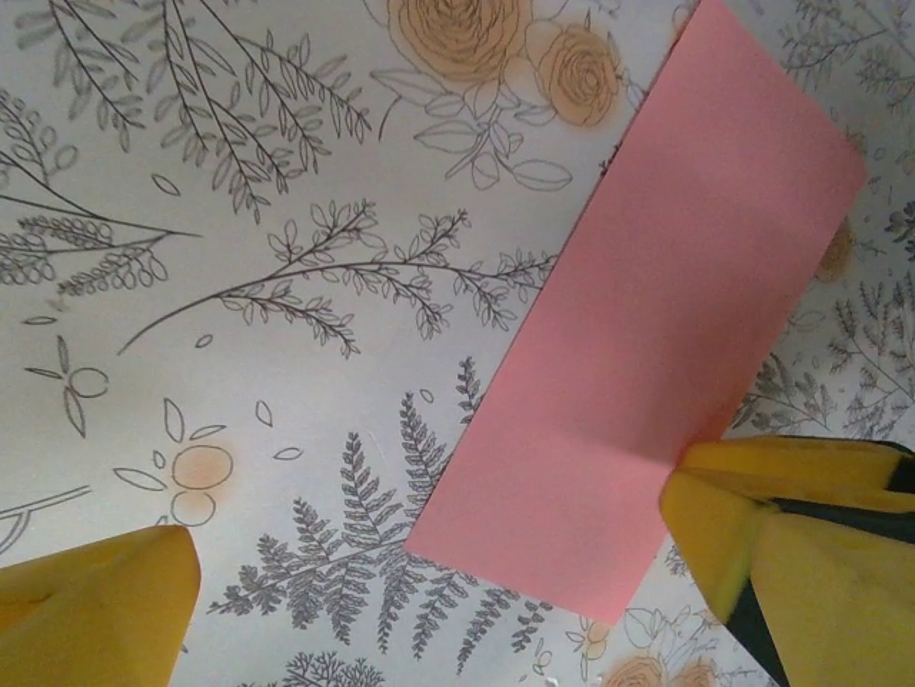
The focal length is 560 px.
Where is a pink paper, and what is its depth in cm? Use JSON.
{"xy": [716, 211], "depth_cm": 19.6}
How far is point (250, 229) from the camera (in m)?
0.125
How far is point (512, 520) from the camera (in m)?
0.176
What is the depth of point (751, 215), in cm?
20.5
